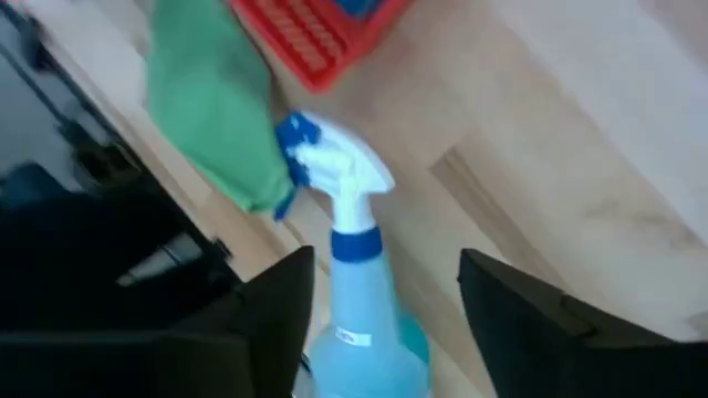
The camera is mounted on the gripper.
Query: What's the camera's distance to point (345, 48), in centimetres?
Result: 21.7 cm.
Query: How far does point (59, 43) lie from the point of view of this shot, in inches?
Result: 14.5 in.
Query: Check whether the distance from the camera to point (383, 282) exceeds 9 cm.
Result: Yes.
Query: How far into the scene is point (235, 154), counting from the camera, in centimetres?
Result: 23.5 cm.
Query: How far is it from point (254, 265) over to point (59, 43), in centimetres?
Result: 30.9 cm.
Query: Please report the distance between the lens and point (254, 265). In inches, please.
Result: 13.7 in.
